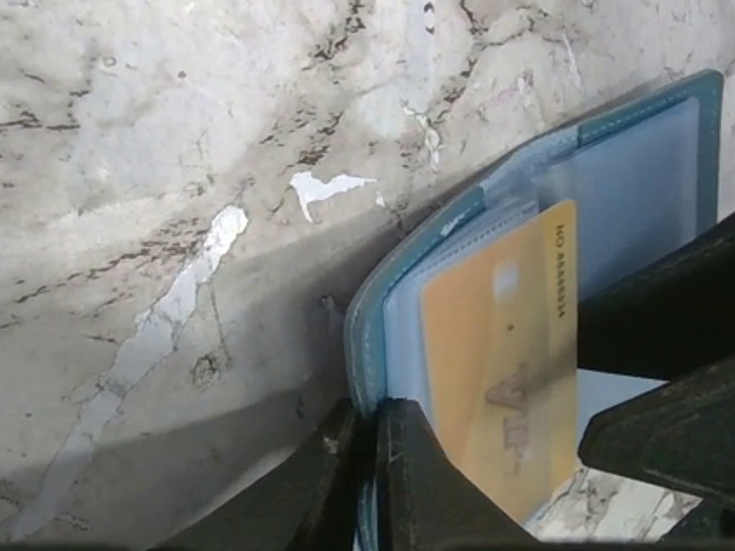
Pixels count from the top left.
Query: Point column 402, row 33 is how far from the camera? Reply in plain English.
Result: The distance between the lens and point column 402, row 33 is 5.9 in.
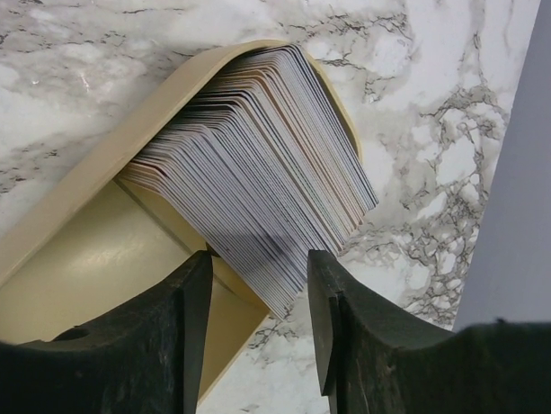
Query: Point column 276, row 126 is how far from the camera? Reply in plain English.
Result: The distance between the lens and point column 276, row 126 is 5.6 in.
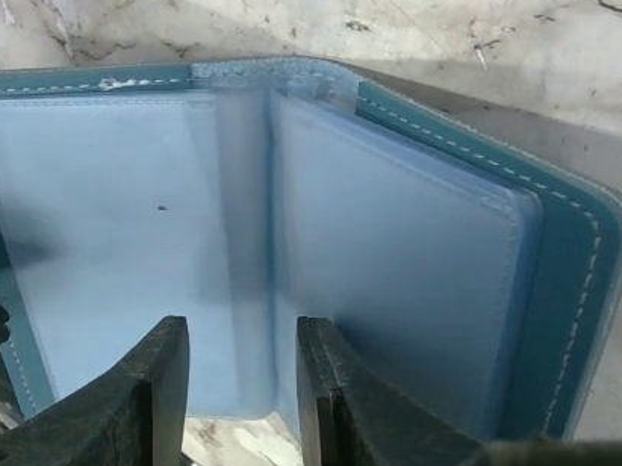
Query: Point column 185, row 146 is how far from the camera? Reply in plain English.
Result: The distance between the lens and point column 185, row 146 is 5.3 in.
